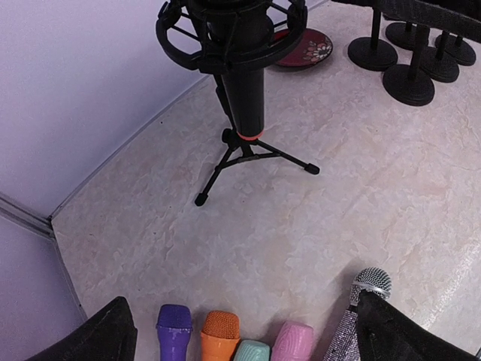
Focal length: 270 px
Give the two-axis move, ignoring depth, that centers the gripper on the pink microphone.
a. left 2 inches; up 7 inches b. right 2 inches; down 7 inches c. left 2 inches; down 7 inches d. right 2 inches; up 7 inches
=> b. right 2 inches; down 7 inches
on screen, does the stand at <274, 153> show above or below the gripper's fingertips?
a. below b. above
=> b. above
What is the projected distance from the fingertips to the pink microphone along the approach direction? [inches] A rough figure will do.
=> 3 inches
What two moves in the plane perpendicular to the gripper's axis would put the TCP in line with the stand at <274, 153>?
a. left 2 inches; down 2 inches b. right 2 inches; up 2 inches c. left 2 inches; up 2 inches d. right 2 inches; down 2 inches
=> d. right 2 inches; down 2 inches
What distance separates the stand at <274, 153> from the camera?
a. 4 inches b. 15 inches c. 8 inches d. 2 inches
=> b. 15 inches
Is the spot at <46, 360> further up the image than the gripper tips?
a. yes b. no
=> b. no
